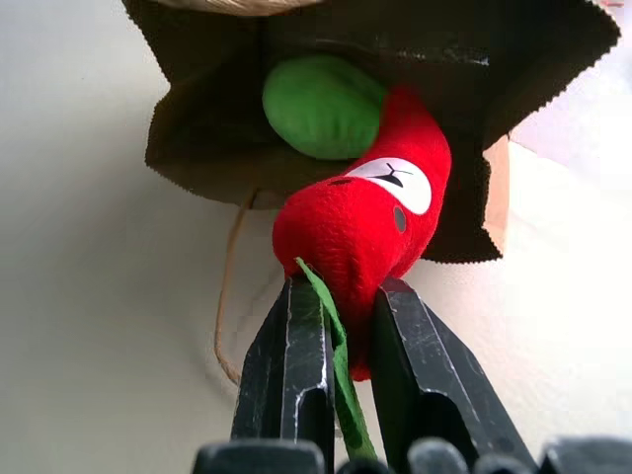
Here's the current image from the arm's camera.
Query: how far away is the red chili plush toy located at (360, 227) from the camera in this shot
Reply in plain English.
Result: The distance between the lens and the red chili plush toy located at (360, 227) is 85 mm.
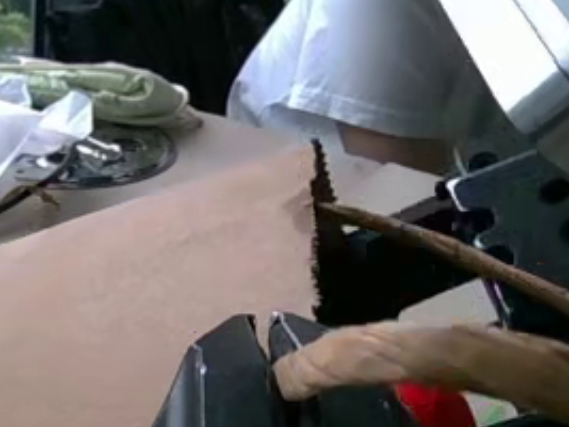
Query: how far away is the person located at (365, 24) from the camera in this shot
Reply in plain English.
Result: The distance between the lens and the person located at (365, 24) is 887 mm.
